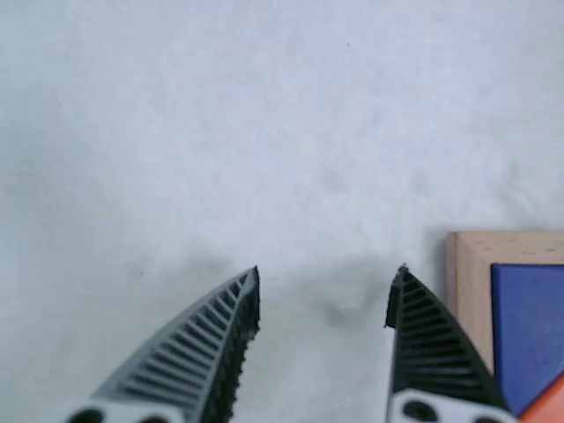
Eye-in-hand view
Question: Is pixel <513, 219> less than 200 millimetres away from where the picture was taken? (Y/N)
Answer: Y

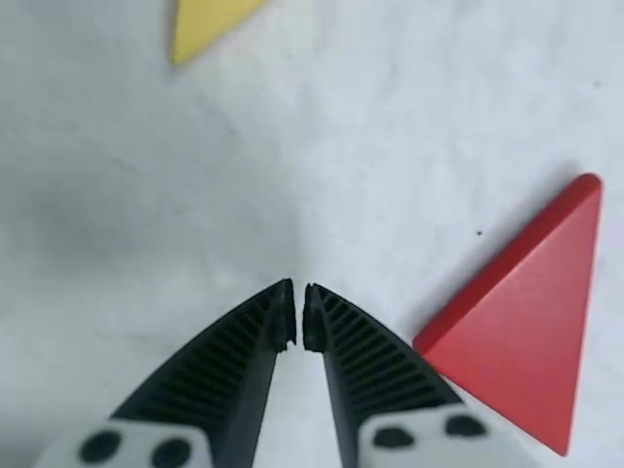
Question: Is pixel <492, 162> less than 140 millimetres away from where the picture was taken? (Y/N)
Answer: Y

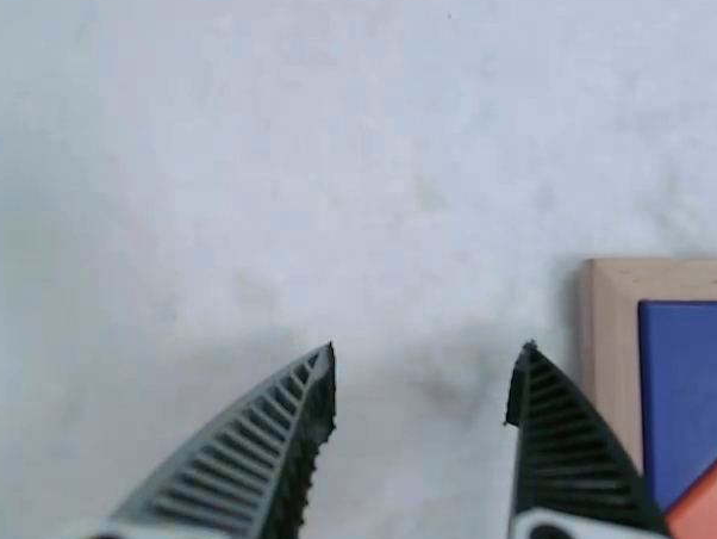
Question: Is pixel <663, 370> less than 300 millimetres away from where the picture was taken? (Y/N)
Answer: Y

